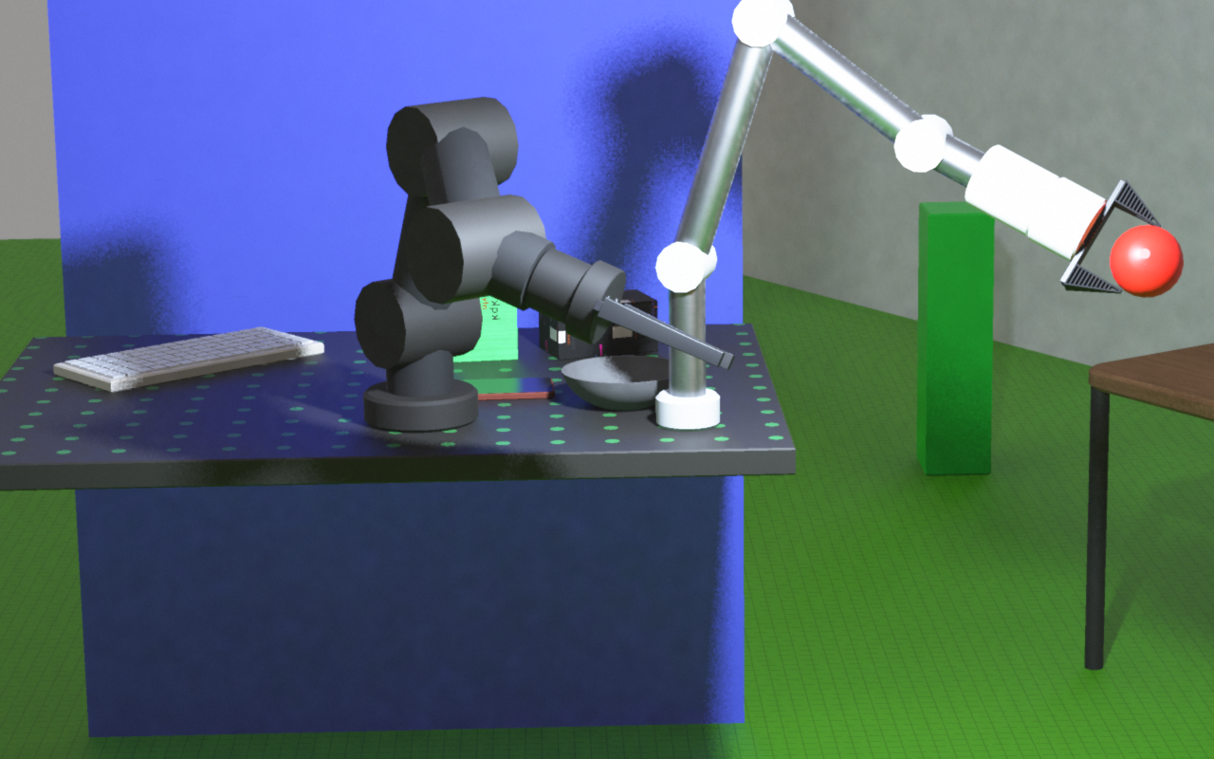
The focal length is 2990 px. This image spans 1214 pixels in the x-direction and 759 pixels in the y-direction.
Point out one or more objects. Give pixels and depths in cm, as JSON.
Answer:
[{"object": "bowl", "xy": [618, 380], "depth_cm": 343.2}]

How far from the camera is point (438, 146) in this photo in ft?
10.243

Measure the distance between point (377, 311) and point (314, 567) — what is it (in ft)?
3.292

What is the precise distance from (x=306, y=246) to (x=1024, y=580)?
1.467 metres

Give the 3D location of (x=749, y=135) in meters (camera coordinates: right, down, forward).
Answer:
(0.352, -0.602, 7.375)

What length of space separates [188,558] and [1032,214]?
5.080 feet

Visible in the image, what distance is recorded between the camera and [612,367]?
11.279 ft

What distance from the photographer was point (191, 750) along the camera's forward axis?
4.184m

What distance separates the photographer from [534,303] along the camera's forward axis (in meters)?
2.938

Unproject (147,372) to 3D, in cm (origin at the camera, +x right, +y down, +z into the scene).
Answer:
(-53.9, -0.8, 350.9)

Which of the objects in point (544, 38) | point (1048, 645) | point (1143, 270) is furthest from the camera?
point (1048, 645)

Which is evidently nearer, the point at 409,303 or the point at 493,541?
the point at 409,303

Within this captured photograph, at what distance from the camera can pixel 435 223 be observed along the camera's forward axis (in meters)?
2.933

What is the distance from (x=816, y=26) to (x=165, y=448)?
4095 mm

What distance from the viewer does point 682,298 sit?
3.234m

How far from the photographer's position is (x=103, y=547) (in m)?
4.182

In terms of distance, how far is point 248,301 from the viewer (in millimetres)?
4108

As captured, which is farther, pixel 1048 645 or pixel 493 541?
pixel 1048 645
